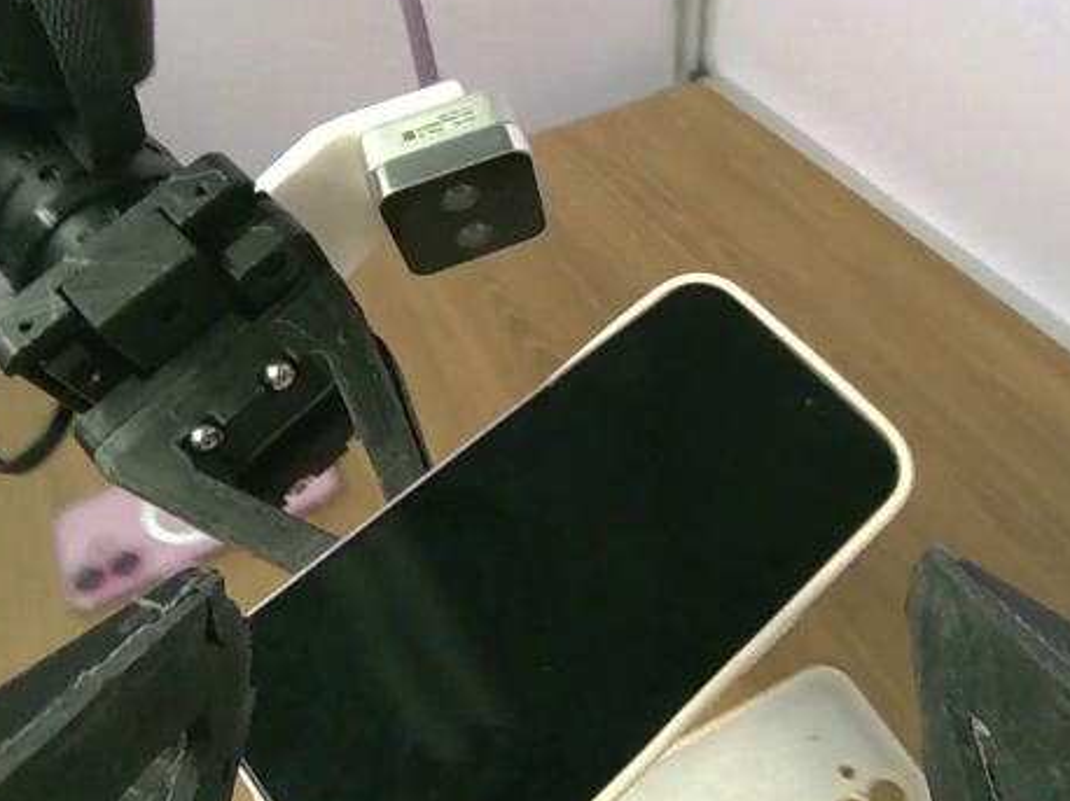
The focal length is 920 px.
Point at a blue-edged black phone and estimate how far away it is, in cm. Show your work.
Pixel: (494, 655)
Edges: (450, 459), (674, 738)
Size in the image = √((674 - 450)² + (738 - 459)²) = 358 px
Actual size ≈ 7.1 cm
Distance = focal length × actual size / size in the image = 920 × 7.1 / 358 = 18.2 cm
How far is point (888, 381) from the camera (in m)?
0.563
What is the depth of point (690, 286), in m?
0.222
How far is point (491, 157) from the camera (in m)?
0.224
